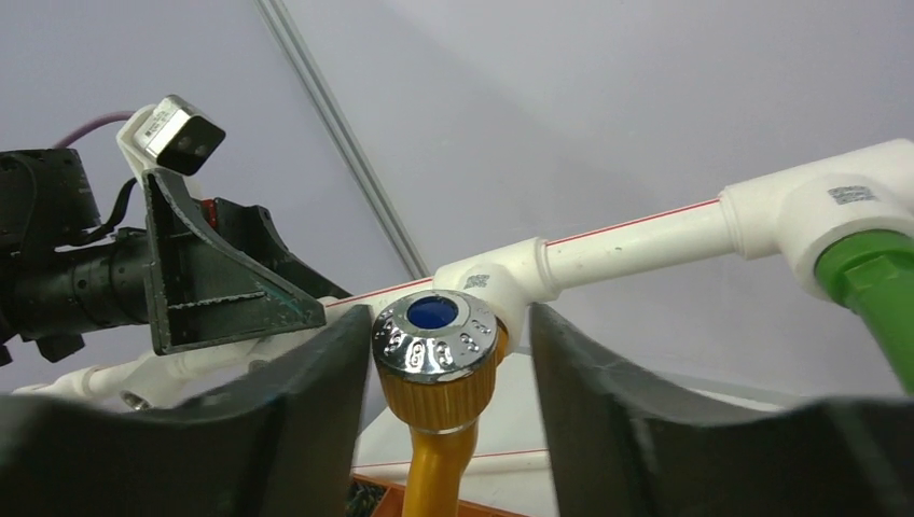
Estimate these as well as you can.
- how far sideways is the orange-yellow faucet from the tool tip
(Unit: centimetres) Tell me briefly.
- Just about 0.3 cm left.
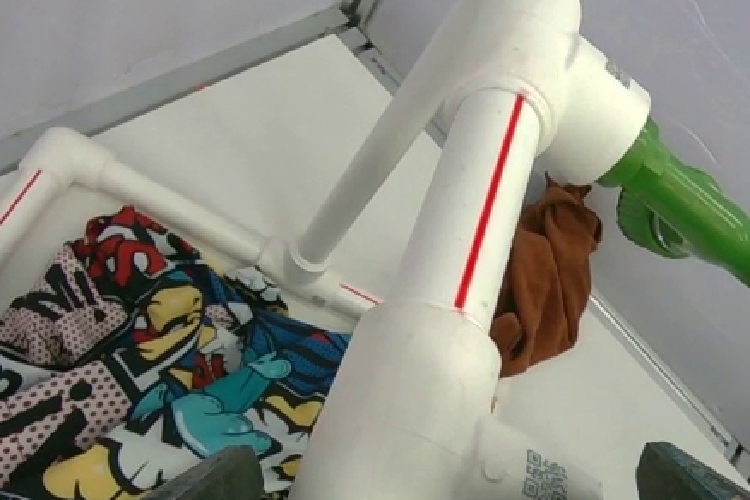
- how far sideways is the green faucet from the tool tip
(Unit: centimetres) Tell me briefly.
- Just about 8.1 cm right.
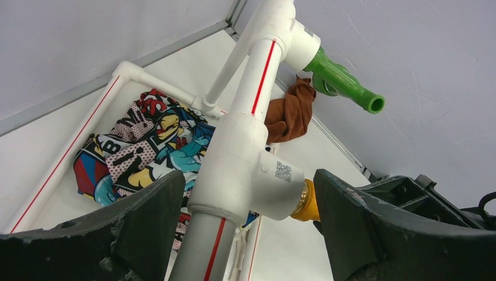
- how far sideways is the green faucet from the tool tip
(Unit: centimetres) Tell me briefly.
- Just about 8.7 cm right.
